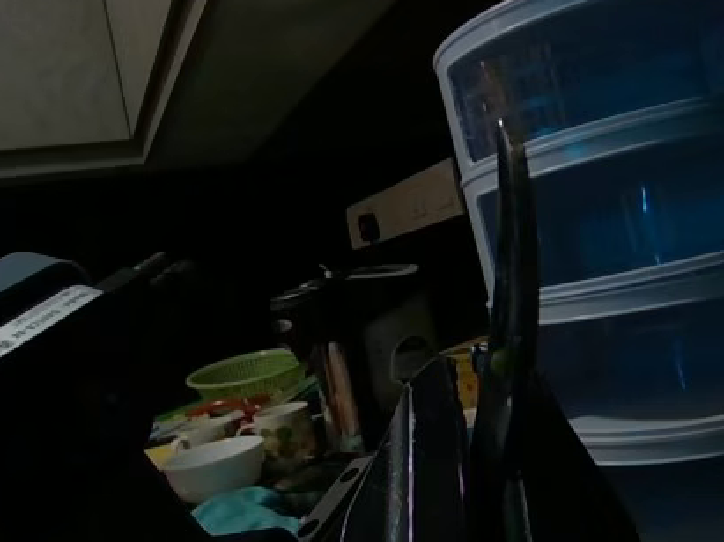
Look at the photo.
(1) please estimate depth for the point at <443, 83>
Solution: 52.6 cm.
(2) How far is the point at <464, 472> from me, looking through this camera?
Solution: 7.6 cm.
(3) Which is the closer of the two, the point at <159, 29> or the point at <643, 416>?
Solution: The point at <643, 416>.
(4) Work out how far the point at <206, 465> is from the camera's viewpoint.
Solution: 75.3 cm.
